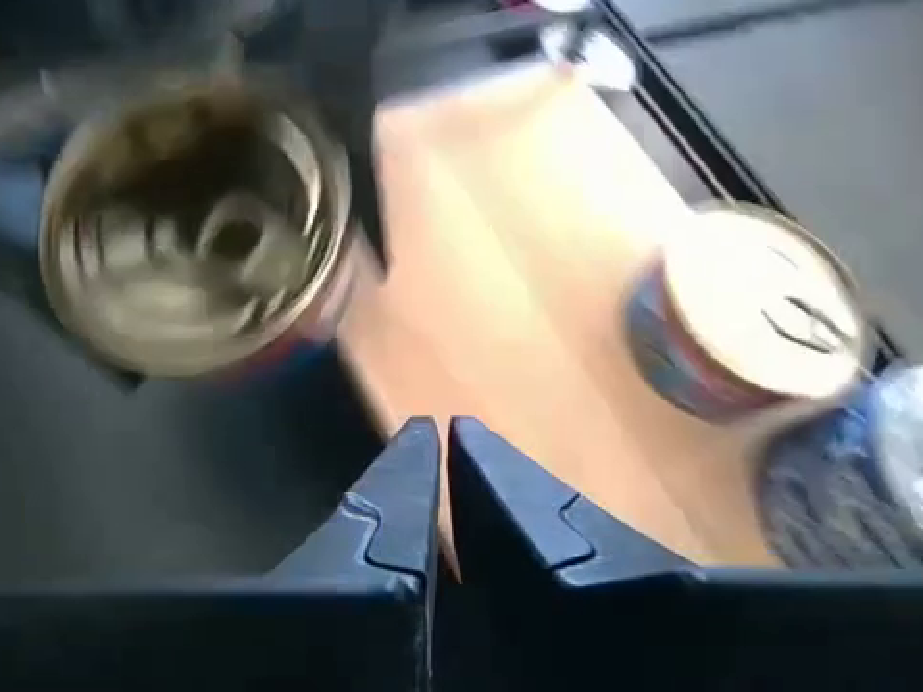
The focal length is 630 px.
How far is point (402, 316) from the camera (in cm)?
27.0
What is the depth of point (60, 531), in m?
0.347
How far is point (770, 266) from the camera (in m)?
0.262
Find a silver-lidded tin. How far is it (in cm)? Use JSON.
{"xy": [747, 325], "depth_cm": 24.7}
